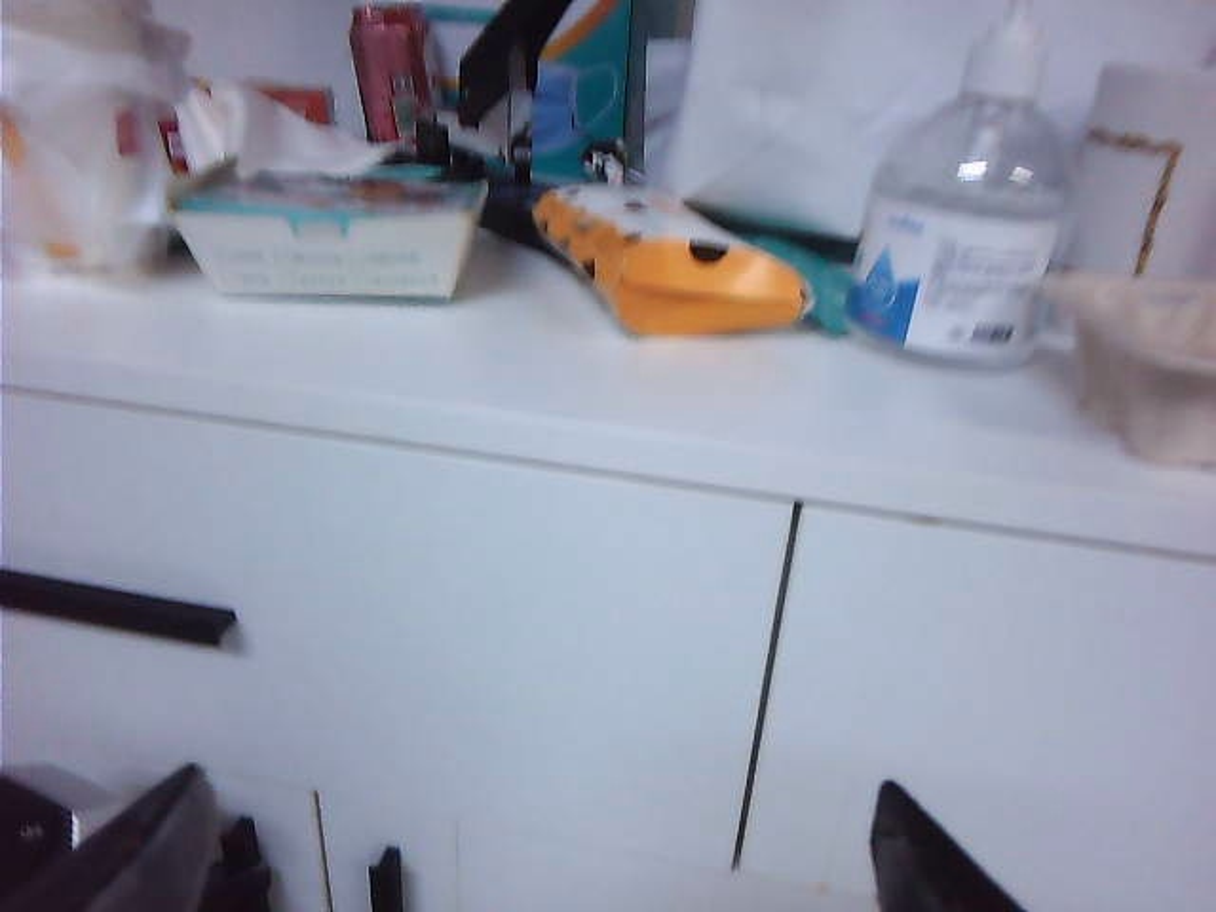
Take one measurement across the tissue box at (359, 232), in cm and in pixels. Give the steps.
Real size ~ 12.5 cm
Opposite edges: (179, 228), (471, 235)
Size in the image = sqrt((471 - 179)**2 + (235 - 228)**2) = 292 px
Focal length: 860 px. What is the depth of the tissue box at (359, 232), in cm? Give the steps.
Distance from the camera = focal length * real size / size in the image = 860 * 12.5 / 292 = 36.8 cm
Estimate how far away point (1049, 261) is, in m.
0.364
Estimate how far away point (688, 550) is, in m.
0.322
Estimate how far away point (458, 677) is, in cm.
36.7
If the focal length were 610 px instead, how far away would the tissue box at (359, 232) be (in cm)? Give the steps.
Distance from the camera = focal length * real size / size in the image = 610 * 12.5 / 292 = 26.1 cm
